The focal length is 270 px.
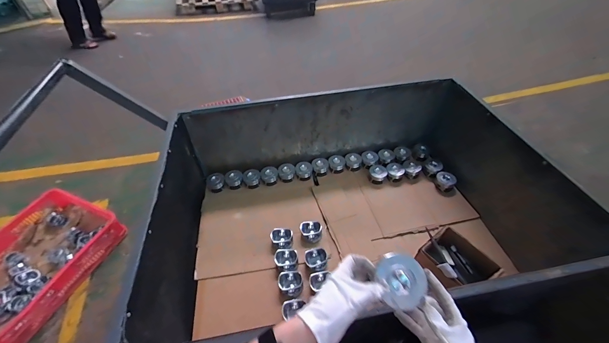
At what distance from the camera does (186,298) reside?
2.572 ft

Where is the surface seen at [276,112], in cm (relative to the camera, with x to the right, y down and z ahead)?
(-10.6, -22.3, 100.9)

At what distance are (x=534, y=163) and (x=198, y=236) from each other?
1083 mm

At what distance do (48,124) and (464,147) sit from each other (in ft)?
7.46

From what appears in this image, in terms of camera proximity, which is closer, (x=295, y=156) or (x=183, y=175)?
(x=183, y=175)

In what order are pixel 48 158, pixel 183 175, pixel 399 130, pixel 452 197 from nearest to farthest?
pixel 183 175 → pixel 452 197 → pixel 399 130 → pixel 48 158

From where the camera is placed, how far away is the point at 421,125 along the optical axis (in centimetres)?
111.2

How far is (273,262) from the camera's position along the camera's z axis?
2.891 feet

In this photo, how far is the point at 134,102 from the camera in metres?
0.87

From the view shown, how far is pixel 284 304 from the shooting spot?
778 mm

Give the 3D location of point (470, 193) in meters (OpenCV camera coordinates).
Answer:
(0.623, 0.083, 1.008)

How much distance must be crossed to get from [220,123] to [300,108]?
309 millimetres

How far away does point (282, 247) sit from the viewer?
927 mm

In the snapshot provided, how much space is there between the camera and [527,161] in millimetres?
763

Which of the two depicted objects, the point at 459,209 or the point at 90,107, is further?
the point at 90,107

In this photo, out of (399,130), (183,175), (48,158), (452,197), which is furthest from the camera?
(48,158)

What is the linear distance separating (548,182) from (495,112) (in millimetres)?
291

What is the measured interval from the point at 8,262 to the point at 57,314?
370 mm

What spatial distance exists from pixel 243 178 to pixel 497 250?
95.1cm

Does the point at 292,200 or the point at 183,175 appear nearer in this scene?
the point at 183,175

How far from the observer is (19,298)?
1101 millimetres

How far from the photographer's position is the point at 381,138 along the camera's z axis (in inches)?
46.02

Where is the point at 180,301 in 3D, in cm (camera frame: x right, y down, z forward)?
(-34.4, 36.1, 74.2)
